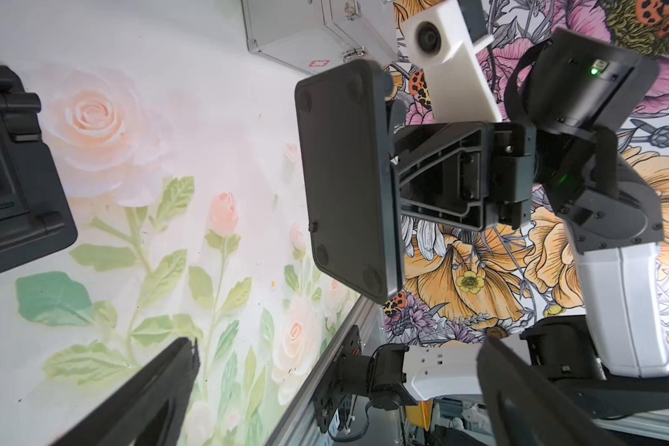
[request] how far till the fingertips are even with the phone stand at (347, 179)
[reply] Roughly 3.1in.
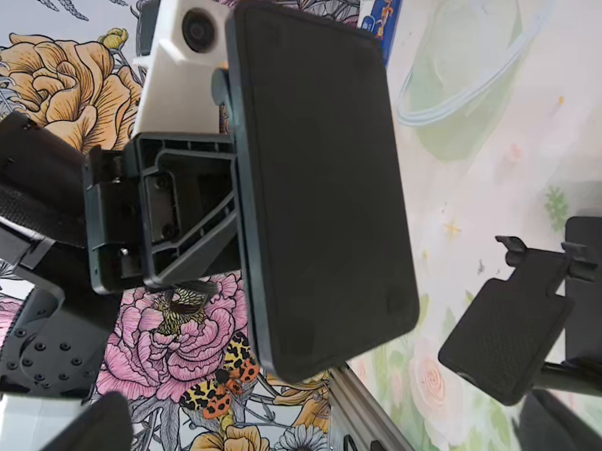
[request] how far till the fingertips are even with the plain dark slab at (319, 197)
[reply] Roughly 2.2in.
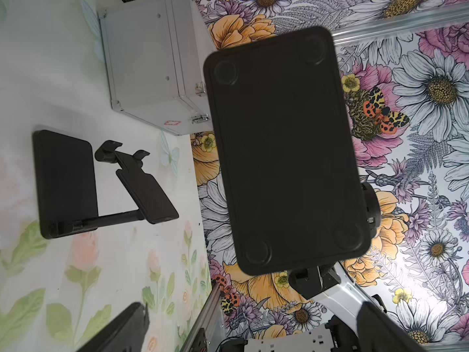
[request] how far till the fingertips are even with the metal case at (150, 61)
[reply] Roughly 13.9in.
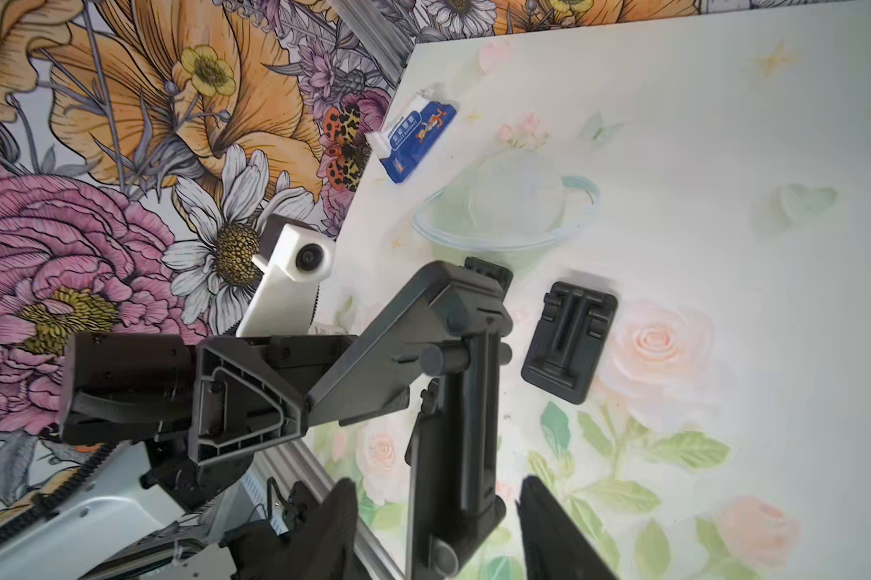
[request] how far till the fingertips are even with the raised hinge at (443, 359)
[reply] Roughly 1.5in.
